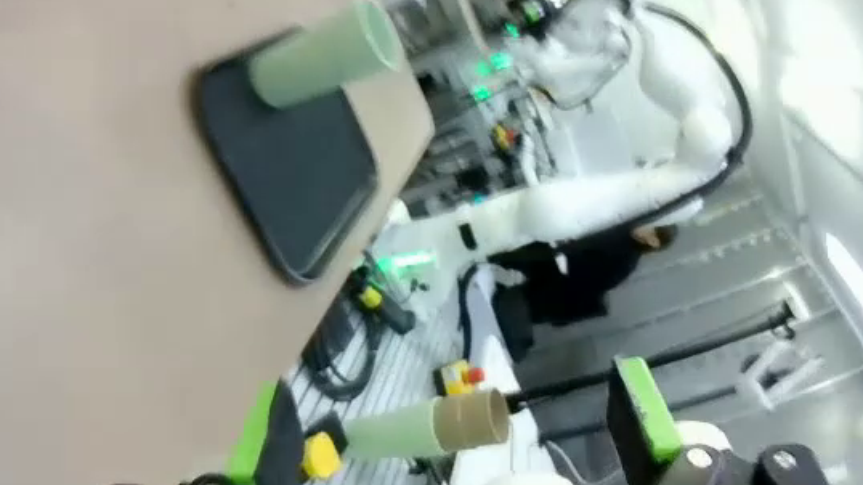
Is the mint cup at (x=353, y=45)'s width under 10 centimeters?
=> Yes
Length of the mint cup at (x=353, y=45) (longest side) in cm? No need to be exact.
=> ~18 centimeters
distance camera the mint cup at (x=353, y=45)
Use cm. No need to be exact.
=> ~60 centimeters
